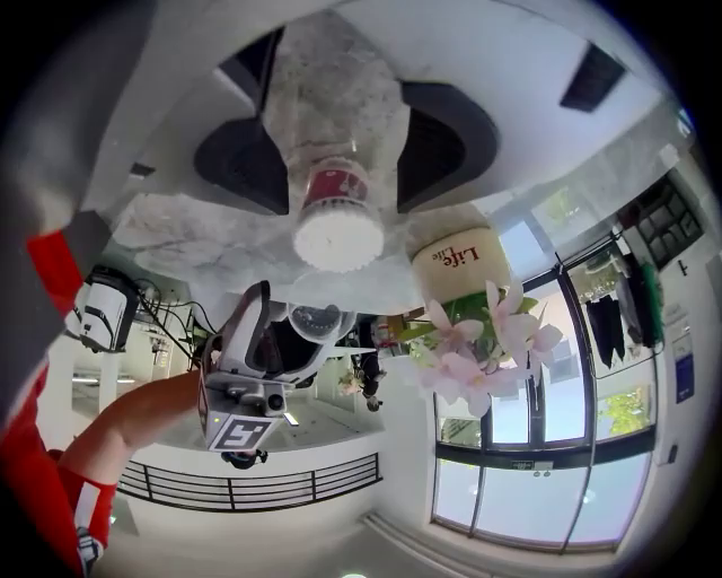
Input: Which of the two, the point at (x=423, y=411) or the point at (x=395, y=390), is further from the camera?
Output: point at (x=395, y=390)
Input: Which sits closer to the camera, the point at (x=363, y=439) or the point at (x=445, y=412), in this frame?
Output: point at (x=445, y=412)
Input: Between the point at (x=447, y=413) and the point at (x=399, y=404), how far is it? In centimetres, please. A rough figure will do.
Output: 86
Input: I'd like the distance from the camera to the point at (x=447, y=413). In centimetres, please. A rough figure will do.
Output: 218
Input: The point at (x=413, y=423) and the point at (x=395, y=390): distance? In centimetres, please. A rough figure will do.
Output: 70
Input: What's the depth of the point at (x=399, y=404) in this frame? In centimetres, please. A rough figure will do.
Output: 274
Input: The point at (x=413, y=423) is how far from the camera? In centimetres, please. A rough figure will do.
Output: 237
